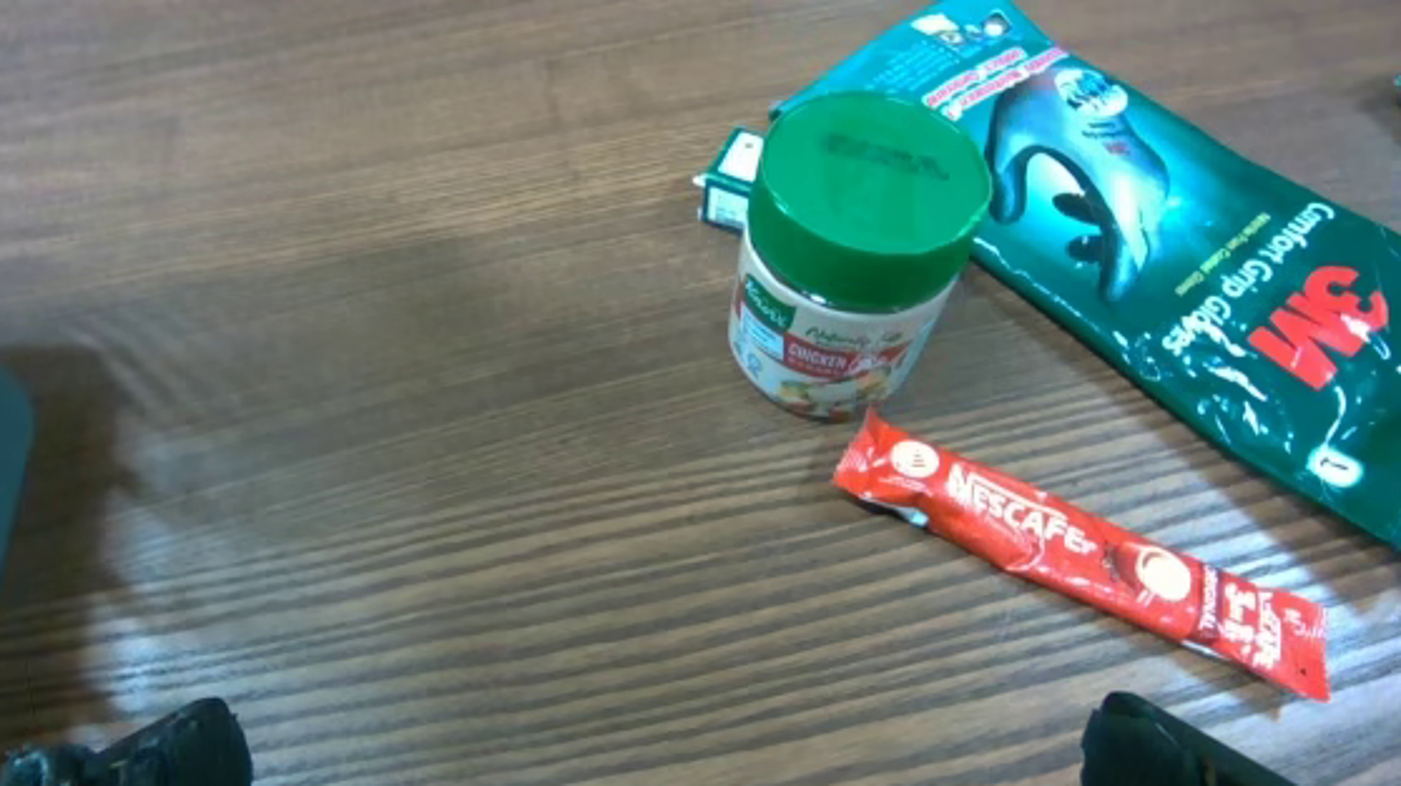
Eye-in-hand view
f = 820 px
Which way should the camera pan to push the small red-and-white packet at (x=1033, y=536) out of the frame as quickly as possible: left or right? Left
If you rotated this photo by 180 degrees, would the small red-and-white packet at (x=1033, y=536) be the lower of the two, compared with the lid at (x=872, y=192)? No
